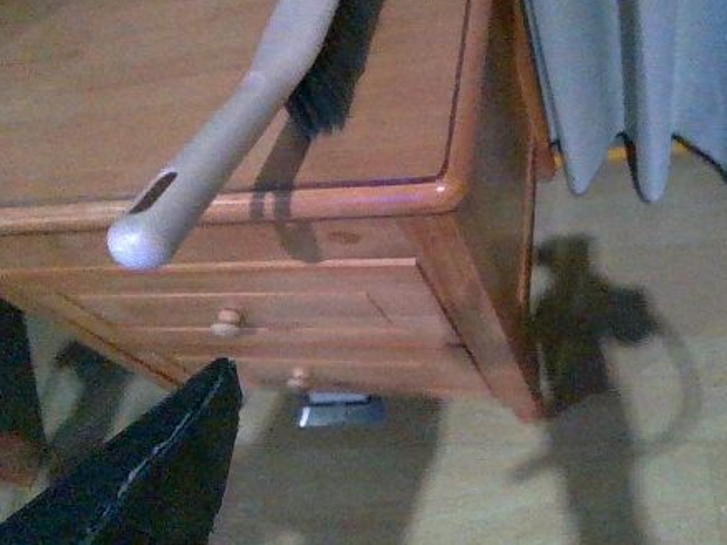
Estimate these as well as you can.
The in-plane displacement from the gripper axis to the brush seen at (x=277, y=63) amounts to 9.8 cm left and 2.4 cm down.
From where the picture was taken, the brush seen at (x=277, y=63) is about 34.4 cm away.
